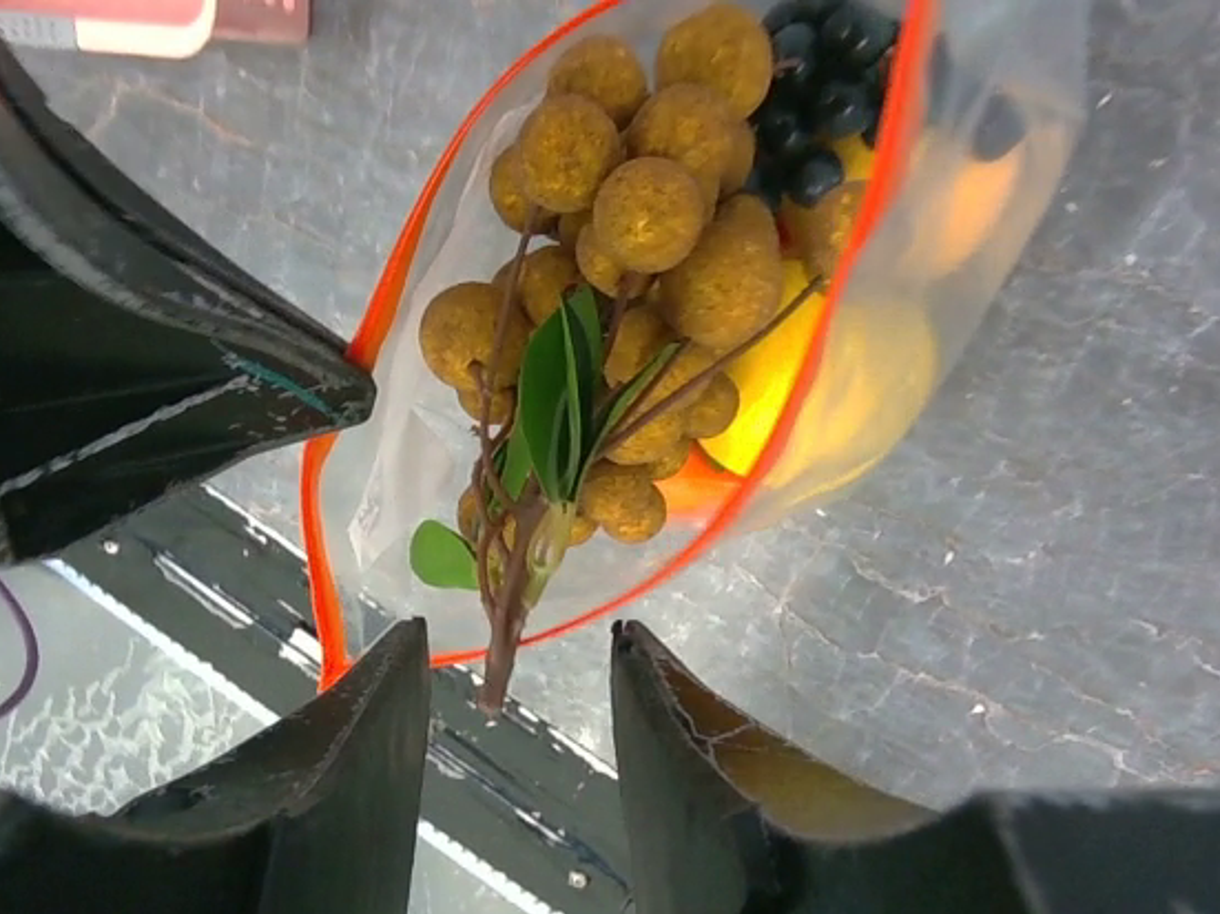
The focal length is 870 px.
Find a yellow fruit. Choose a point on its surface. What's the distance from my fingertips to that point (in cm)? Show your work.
Where the fingertips would meet: at (518, 631), depth ~ 14.9 cm
Yellow fruit: at (718, 45), depth ~ 17.9 cm
Ahead = object depth - fingertip depth = 17.9 - 14.9 = 3.0 cm
Right of the fingertips ~ 4.1 cm
Down from the fingertips ~ -11.9 cm
Total distance = sqrt(ahead**2 + right**2 + down**2) = sqrt(3.0**2 + 4.1**2 + (-11.9)**2) = 12.9 cm
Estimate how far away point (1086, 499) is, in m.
0.360
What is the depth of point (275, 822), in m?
0.065
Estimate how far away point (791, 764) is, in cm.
8.6
